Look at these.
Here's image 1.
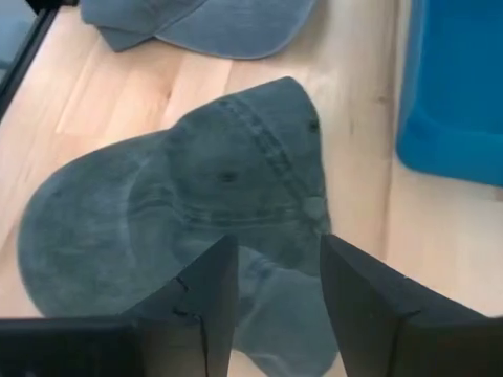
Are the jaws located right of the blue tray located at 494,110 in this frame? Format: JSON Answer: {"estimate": false}
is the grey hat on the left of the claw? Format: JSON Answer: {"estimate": true}
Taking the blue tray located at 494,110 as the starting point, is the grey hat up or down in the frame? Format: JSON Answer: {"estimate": "down"}
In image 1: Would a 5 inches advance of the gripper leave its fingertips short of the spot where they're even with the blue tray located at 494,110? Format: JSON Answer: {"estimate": true}
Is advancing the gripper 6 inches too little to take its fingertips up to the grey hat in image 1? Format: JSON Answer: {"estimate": false}
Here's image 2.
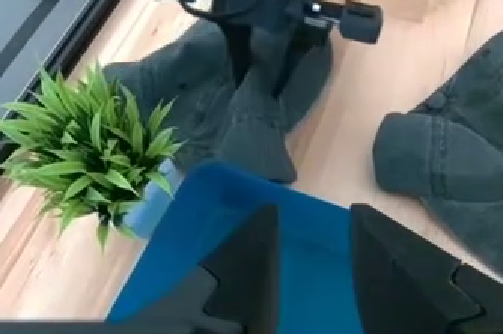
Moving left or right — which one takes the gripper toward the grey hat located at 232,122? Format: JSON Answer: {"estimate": "left"}
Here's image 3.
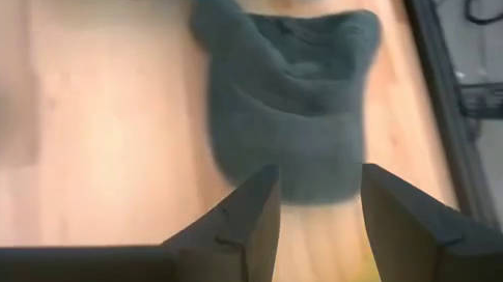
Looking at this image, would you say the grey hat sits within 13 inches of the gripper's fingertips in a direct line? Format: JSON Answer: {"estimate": true}
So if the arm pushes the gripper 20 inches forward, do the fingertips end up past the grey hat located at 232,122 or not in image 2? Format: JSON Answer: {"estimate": true}
